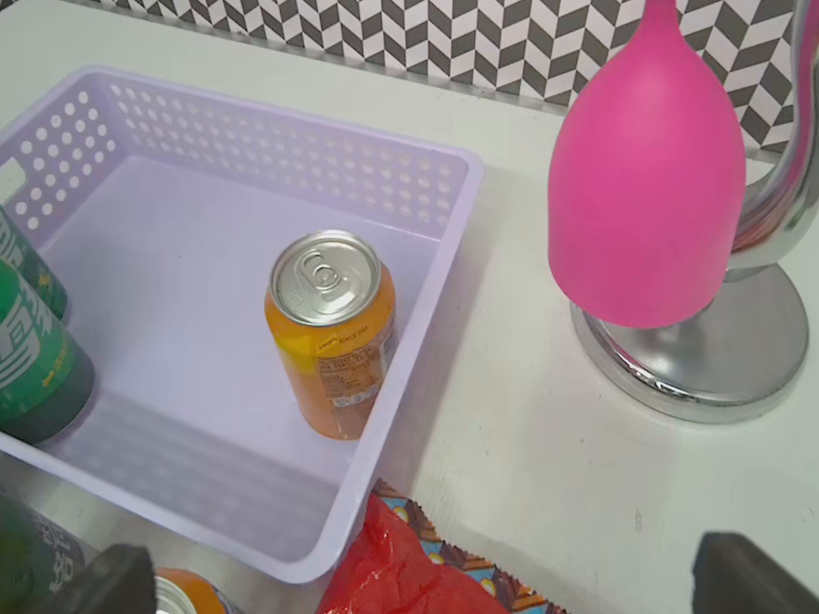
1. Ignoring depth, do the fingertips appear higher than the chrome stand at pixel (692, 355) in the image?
no
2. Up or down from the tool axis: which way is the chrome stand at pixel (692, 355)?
down
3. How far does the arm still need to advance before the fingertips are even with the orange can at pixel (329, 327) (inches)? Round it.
around 6 inches
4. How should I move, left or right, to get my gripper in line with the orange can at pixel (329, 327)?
left
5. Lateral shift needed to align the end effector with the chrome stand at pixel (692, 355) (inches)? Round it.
right by 7 inches
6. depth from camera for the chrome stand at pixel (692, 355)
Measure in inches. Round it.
around 13 inches
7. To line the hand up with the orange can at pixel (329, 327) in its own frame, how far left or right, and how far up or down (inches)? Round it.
left by 1 inch, then down by 3 inches
